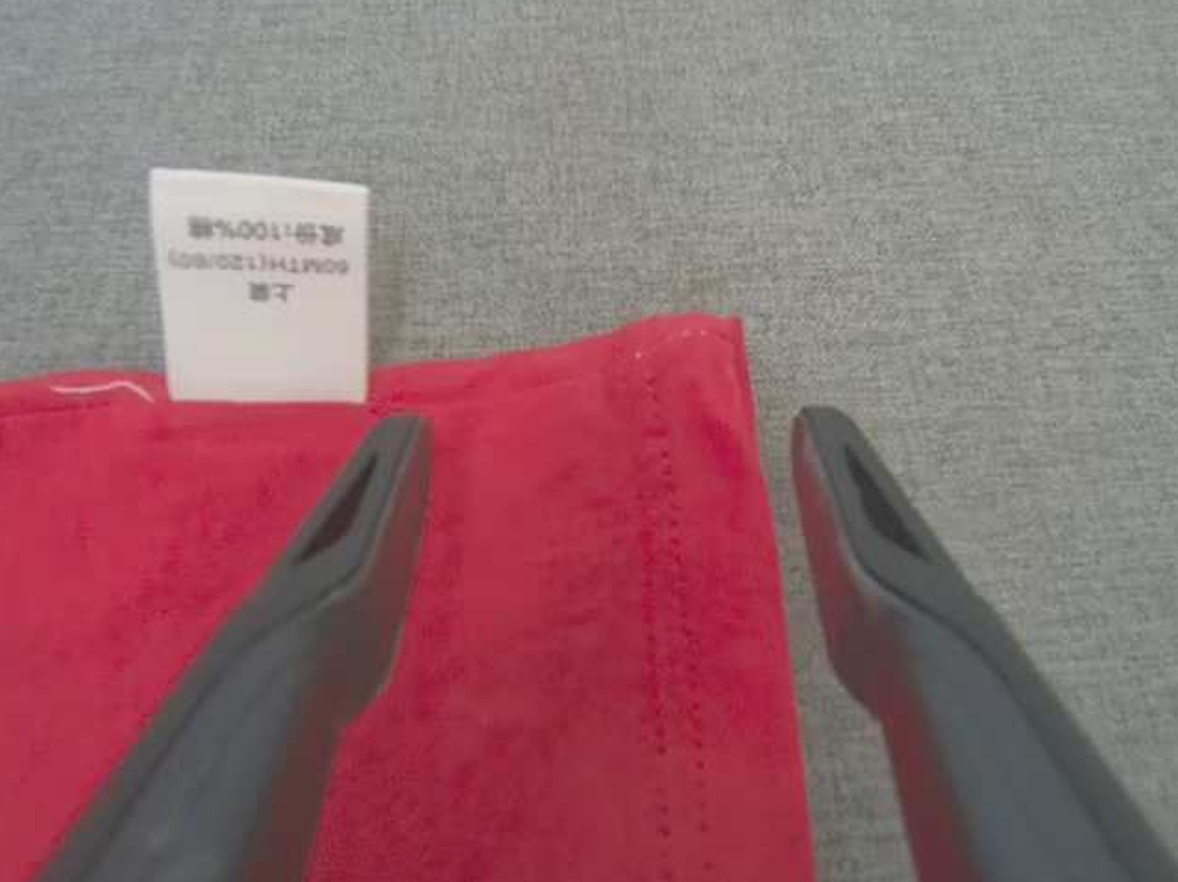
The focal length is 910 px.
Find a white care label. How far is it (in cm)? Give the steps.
Pixel: (259, 239)
Edge pixels: (160, 284), (367, 286)
Span in the image = √((367 - 160)² + (286 - 284)²) = 207 px
Physical span ≈ 2.5 cm
Depth = focal length × physical span / span in the image = 910 × 2.5 / 207 = 11.0 cm
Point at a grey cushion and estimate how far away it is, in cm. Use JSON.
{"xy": [1114, 78], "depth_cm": 17.4}
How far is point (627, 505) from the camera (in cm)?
13.2
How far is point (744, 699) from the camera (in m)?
0.122
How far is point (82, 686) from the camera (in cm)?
12.1
